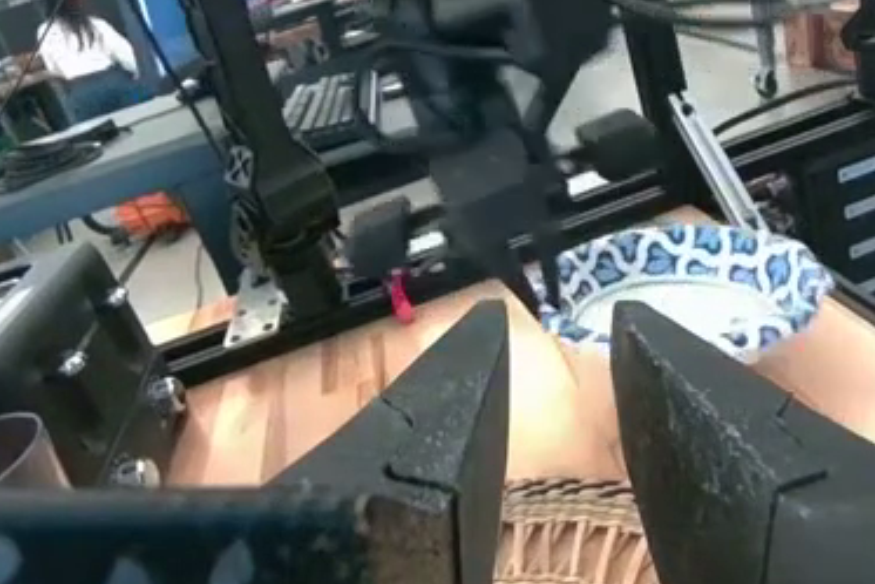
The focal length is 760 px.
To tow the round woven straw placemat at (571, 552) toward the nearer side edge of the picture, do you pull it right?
yes
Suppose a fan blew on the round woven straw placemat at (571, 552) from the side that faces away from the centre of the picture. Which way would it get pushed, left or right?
left
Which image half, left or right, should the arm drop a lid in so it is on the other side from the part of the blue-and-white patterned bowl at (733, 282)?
left
